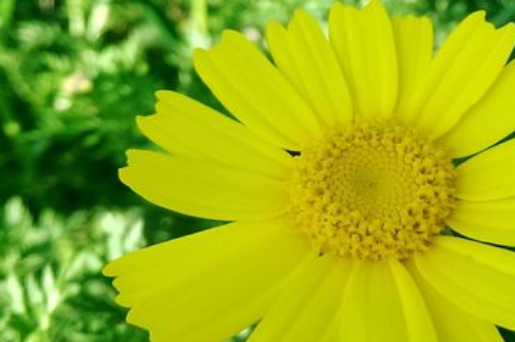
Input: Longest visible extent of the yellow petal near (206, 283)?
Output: 18 millimetres.
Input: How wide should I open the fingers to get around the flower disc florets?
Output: 16 millimetres.
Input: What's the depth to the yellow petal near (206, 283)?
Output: 115 millimetres.
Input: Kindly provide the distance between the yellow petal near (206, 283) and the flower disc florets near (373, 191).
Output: 20 millimetres.
